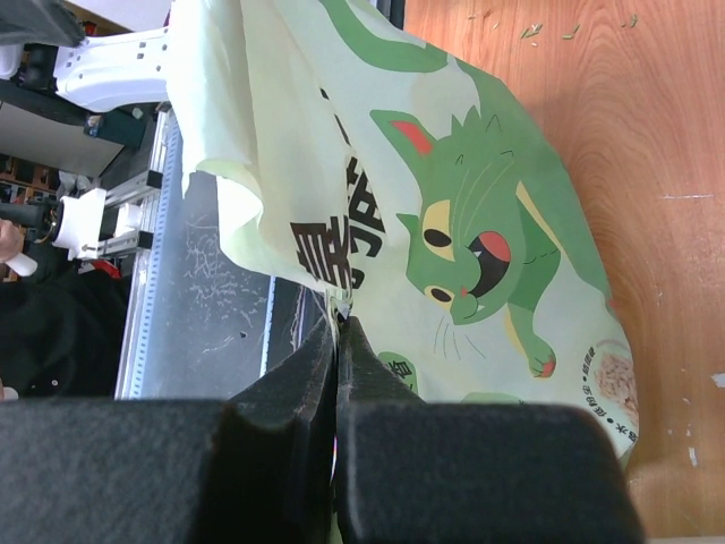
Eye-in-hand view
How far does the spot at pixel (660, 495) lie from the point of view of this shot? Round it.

22 centimetres

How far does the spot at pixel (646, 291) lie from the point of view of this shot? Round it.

24 centimetres

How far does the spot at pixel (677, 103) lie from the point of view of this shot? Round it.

24 centimetres

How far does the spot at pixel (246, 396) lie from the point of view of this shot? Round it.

8 centimetres

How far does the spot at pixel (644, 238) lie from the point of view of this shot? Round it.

24 centimetres

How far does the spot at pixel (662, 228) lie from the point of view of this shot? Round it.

24 centimetres

